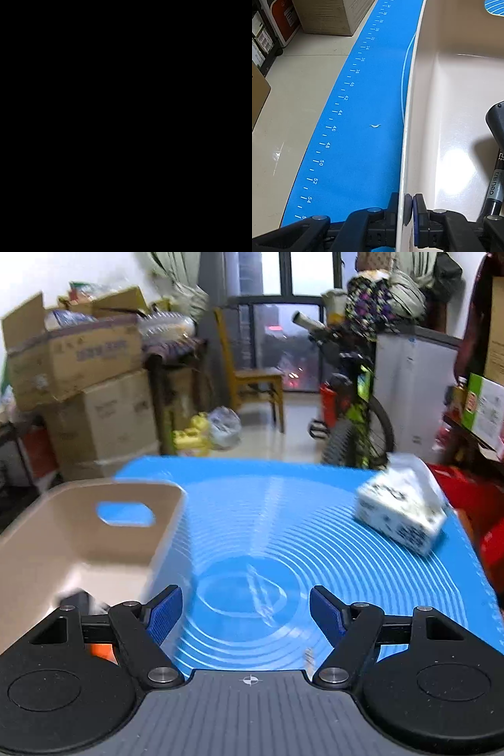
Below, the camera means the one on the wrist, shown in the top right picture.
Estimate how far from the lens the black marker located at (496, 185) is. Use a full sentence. Relative to the camera, the black marker located at (496, 185) sits at a depth of 19.8cm.
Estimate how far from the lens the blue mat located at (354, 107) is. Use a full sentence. Relative to the camera, the blue mat located at (354, 107) sits at a depth of 27.6cm.
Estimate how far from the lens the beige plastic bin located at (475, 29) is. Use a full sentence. Relative to the camera, the beige plastic bin located at (475, 29) sits at a depth of 26.2cm.
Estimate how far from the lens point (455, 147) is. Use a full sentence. Relative to the camera, point (455, 147) sits at a depth of 23.7cm.
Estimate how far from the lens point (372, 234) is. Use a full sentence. Relative to the camera, point (372, 234) sits at a depth of 9.4cm.
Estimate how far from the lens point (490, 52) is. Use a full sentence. Relative to the camera, point (490, 52) sits at a depth of 27.9cm.
